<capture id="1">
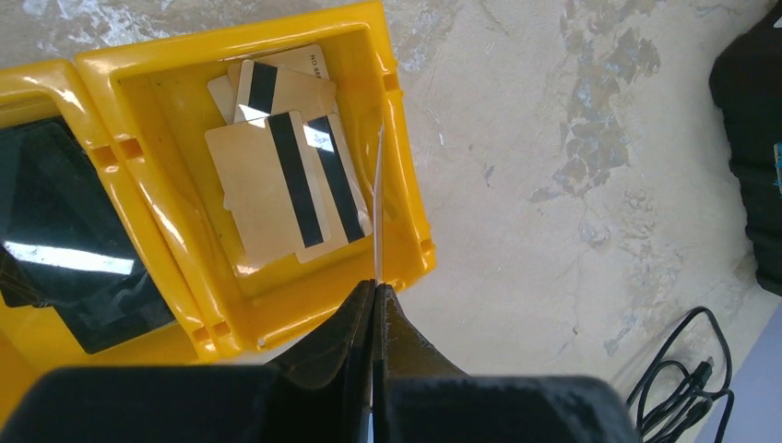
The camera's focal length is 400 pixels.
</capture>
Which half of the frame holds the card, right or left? Left.
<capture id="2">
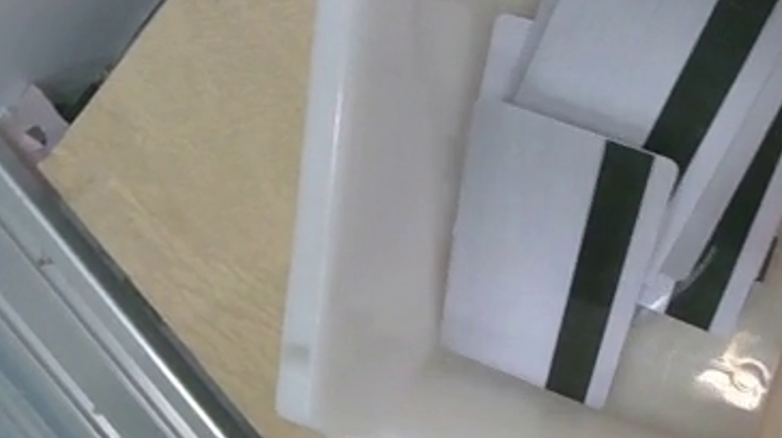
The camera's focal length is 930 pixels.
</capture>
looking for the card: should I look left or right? Right.
